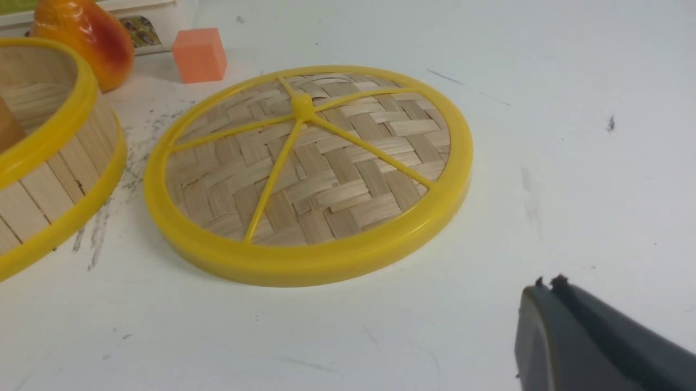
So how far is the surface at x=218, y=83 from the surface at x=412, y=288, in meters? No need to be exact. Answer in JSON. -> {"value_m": 0.29}
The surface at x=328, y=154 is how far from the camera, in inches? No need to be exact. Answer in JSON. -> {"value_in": 12}
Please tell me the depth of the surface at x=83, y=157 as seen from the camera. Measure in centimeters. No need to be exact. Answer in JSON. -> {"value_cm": 33}
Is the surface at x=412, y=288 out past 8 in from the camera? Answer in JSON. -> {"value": true}
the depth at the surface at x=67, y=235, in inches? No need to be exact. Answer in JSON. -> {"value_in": 13}
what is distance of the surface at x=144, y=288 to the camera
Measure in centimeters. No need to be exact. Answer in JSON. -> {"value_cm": 29}
